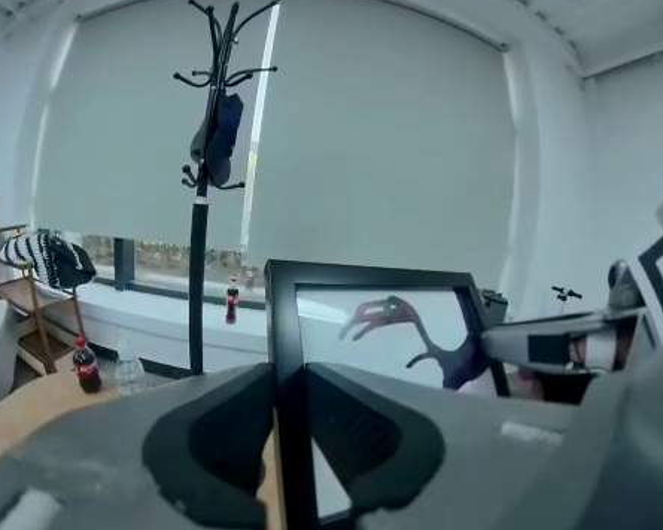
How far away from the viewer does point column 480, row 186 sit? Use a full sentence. Along the camera's viewing axis, point column 480, row 186 is 130.4cm out.
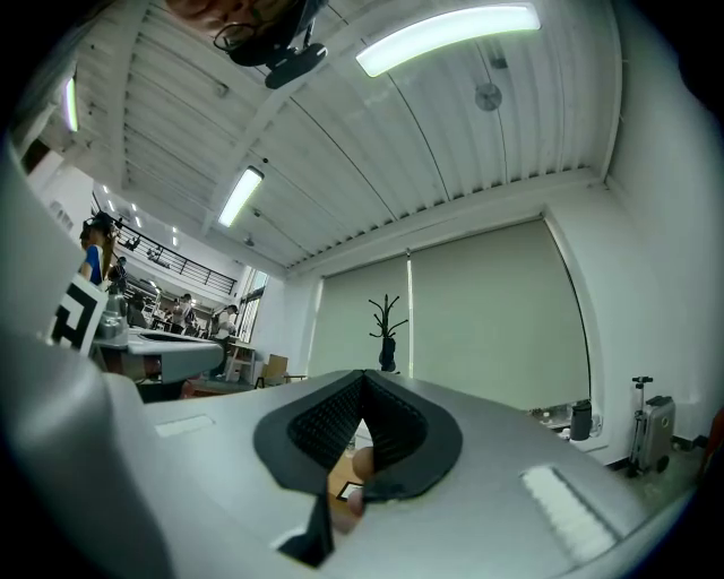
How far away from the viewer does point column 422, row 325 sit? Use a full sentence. Along the camera's viewing axis, point column 422, row 325 is 178.1cm out.
